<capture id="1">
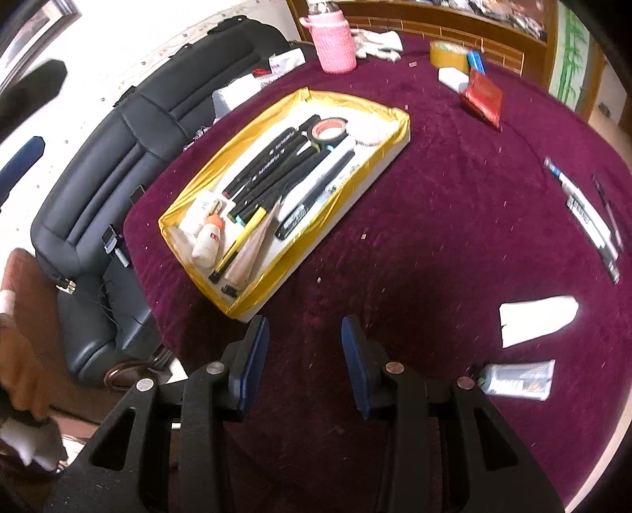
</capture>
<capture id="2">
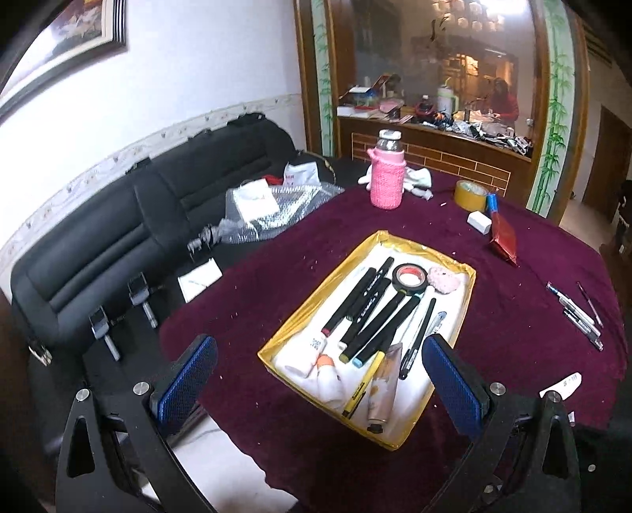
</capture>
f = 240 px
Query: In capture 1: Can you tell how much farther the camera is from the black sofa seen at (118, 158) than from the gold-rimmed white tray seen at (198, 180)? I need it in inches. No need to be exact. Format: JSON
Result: {"result_in": 21}
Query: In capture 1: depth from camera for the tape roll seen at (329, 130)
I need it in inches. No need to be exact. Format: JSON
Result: {"result_in": 12}
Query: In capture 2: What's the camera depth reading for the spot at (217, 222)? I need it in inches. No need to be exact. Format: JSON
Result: {"result_in": 43}
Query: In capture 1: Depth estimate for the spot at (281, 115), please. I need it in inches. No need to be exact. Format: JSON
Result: {"result_in": 13}
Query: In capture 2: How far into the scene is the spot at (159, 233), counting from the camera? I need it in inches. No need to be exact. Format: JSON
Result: {"result_in": 35}
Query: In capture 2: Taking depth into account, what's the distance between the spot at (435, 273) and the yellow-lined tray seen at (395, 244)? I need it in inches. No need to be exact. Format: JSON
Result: {"result_in": 4}
